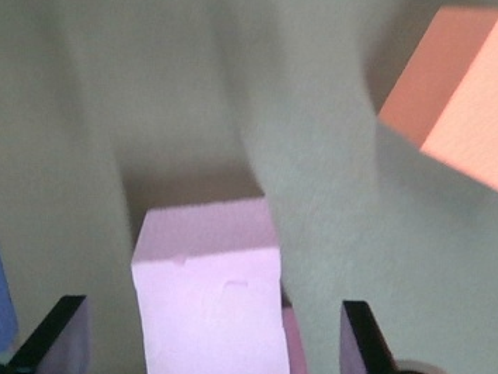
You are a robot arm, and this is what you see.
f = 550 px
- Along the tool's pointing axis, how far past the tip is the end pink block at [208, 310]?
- 4.3 centimetres
